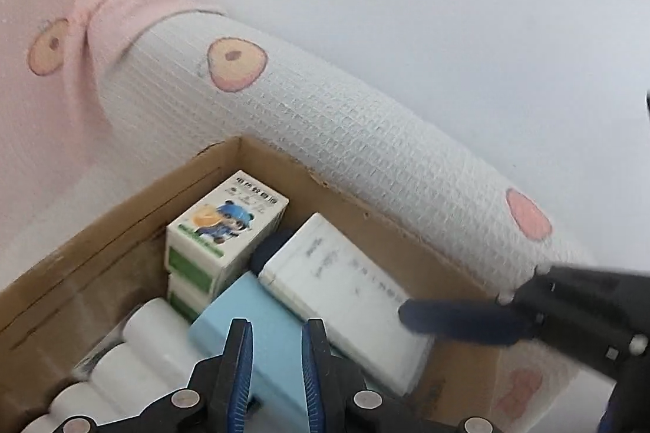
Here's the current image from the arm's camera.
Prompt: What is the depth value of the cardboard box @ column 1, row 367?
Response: 15.1 centimetres

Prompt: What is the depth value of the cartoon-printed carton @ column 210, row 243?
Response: 22.4 centimetres

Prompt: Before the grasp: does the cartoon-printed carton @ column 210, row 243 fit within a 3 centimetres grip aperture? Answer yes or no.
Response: No

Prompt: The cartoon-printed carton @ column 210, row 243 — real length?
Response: 9.2 centimetres

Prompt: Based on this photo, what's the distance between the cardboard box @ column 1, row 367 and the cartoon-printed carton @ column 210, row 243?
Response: 15.5 centimetres

